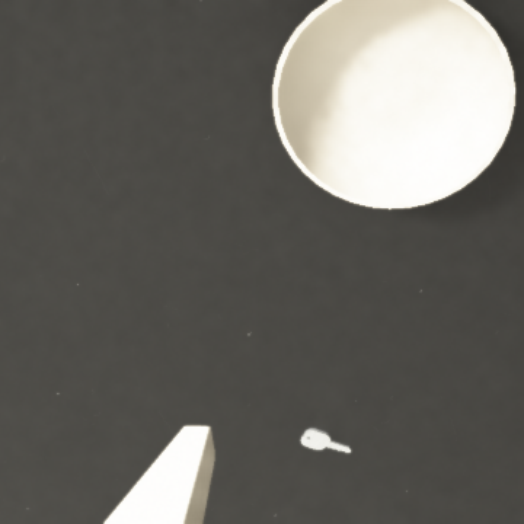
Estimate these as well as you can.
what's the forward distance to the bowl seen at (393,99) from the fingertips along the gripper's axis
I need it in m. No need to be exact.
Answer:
Close to 0.31 m.
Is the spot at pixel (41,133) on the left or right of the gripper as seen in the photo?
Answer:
Left!
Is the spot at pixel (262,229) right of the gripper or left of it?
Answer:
Left, I think.
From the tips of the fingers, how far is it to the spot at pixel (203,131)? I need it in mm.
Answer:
347 mm away.
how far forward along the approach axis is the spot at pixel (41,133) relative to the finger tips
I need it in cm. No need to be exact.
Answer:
About 31 cm, forward only.
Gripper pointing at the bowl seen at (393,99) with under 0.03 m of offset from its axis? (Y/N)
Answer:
N
